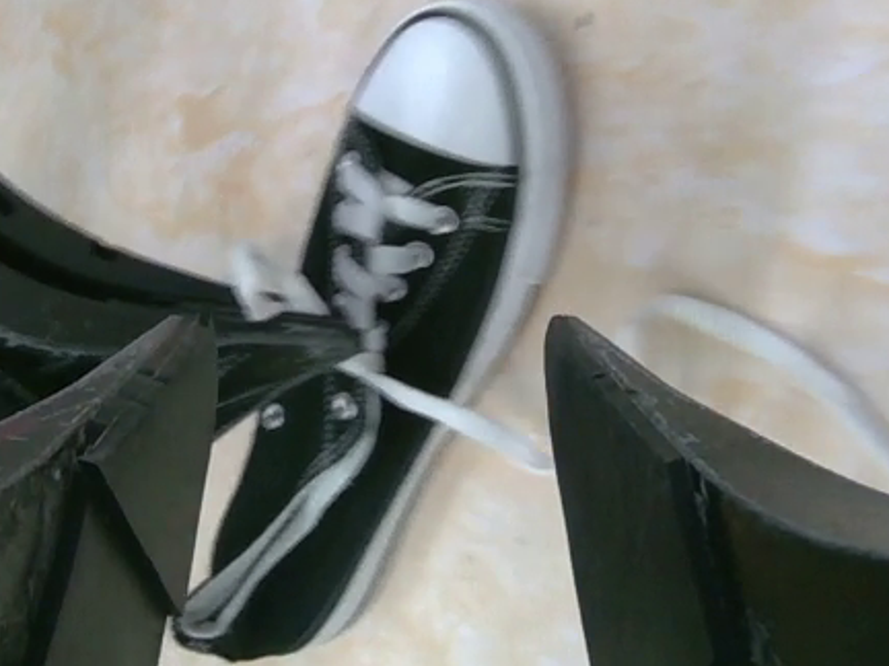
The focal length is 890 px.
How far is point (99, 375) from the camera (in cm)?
11.2
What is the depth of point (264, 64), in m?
0.405
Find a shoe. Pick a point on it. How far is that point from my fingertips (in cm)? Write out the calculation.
Where the fingertips would meet: pixel (373, 334), depth: about 14.9 cm
Shoe: pixel (443, 204), depth: about 30.7 cm
Ahead = object depth - fingertip depth = 30.7 - 14.9 = 15.8 cm
Right of the fingertips: about 2.0 cm
Down from the fingertips: about -2.3 cm
Straight-line distance = sqrt(ahead^2 + right^2 + down^2) = sqrt(15.8^2 + 2.0^2 + (-2.3)^2) = 16.1 cm
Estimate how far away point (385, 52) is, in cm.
32.6
